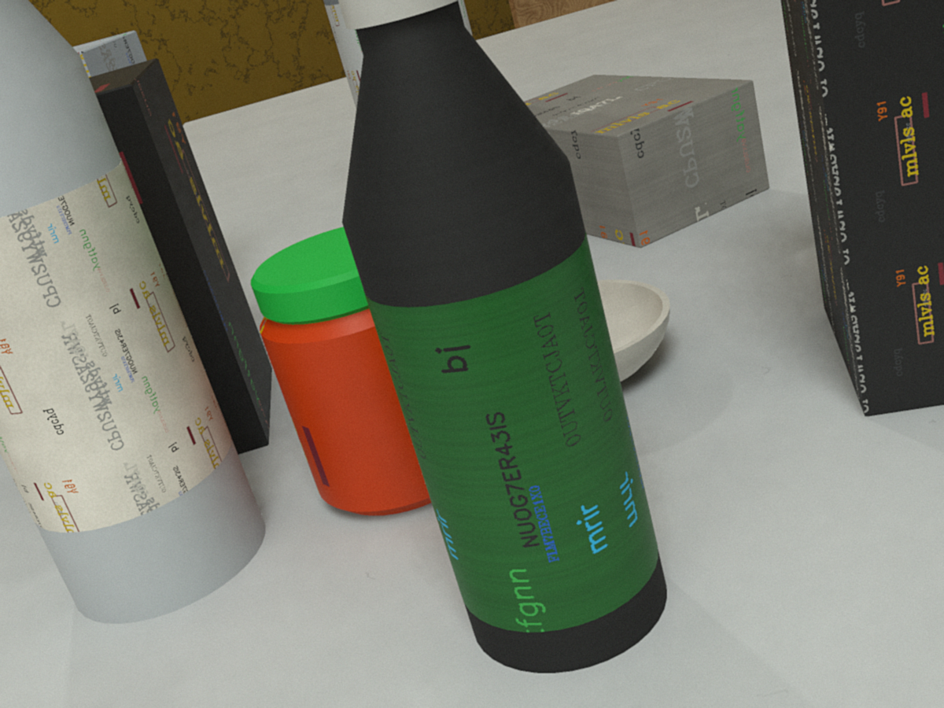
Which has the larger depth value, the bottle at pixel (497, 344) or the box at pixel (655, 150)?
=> The box.
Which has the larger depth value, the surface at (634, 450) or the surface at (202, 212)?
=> The surface at (202, 212).
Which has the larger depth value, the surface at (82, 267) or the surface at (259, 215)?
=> The surface at (259, 215).
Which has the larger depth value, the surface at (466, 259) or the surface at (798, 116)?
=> The surface at (798, 116).
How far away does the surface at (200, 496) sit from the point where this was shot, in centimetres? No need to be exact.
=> 39 cm.
